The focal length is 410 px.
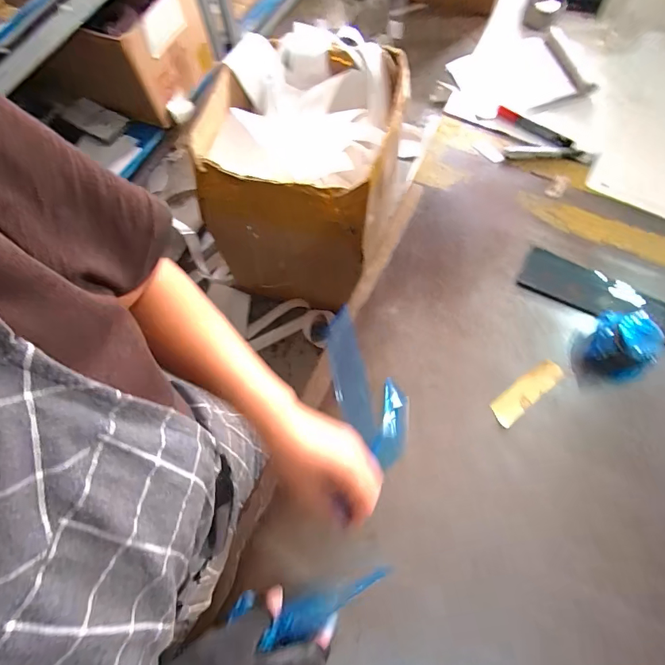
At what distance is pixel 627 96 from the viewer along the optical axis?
2.079 feet

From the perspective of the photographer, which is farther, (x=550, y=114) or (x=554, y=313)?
(x=550, y=114)

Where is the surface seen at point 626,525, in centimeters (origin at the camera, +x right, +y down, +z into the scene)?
(31.3, 20.4, 43.0)

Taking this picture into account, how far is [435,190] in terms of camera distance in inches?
23.38

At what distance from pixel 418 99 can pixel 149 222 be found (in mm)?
1695

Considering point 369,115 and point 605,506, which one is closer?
point 605,506

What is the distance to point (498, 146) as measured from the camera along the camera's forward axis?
0.624m

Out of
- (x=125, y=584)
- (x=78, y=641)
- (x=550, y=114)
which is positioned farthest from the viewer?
(x=550, y=114)

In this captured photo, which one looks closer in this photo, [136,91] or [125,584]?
[125,584]

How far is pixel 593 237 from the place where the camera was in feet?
1.892

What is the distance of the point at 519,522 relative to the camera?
0.445 meters

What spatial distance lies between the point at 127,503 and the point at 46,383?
7.1cm

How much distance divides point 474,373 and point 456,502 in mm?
152

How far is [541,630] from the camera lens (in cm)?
41.1

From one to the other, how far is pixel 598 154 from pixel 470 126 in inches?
7.83

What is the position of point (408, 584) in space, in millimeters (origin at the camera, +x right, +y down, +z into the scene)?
(80, 262, 434)

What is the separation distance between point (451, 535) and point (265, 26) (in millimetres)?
1318

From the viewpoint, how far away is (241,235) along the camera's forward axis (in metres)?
1.028

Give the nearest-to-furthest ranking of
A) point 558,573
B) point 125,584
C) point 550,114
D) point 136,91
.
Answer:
1. point 125,584
2. point 558,573
3. point 550,114
4. point 136,91

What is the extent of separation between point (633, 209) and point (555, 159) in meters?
0.135

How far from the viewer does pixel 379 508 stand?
0.463 metres

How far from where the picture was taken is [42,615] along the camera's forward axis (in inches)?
7.02

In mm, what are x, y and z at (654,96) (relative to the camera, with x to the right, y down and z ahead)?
(517, -377, 633)
